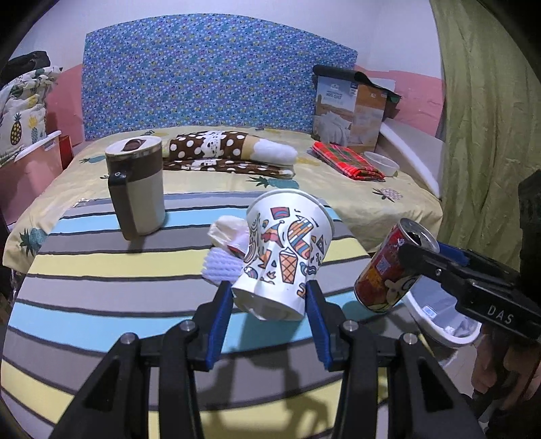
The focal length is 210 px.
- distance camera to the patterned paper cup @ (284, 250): 115 millimetres
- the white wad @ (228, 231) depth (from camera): 259 millimetres
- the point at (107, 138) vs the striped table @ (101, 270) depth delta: 681 millimetres
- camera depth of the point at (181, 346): 62 millimetres
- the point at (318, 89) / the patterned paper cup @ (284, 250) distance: 1475 millimetres
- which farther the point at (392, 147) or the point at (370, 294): the point at (392, 147)
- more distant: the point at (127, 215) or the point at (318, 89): the point at (318, 89)
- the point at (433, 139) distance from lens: 811 millimetres
